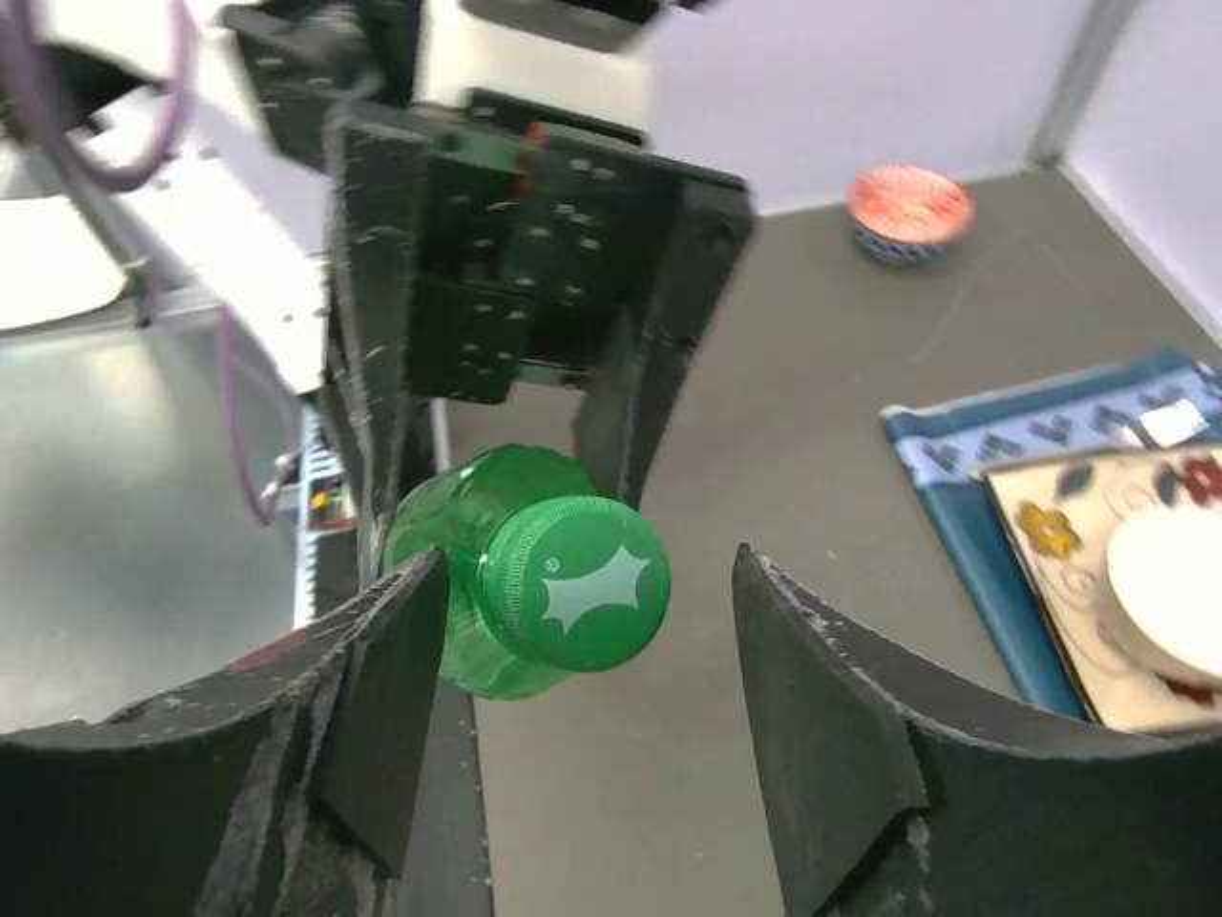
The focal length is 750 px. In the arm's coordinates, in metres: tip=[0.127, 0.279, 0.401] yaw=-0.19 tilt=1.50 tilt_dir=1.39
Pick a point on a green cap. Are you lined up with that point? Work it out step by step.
Green cap: at (575, 583)
Going straight down, the gripper lands at: (592, 566)
Gap right in the picture ≈ -0.001 m
Gap up in the picture ≈ -0.016 m
Picture right, in the arm's axes = (cos(yaw), sin(yaw)) = (cos(-0.19), sin(-0.19)) = (0.982, -0.189)
Picture up, in the arm's axes = (-sin(yaw), cos(yaw)) = (0.189, 0.982)
Move = gap right × picture right + gap up × picture up = -0.001 × (0.982, -0.189) + (-0.016) × (0.189, 0.982) = (-0.004, -0.016) m
New position = tip + move = (0.127, 0.279) + (-0.004, -0.016) = (0.123, 0.263) m
Length of the move = √((-0.004)² + (-0.016)²) = 0.016 m
Lined up (within 0.02 m)? 0.016 < 0.02, so yes
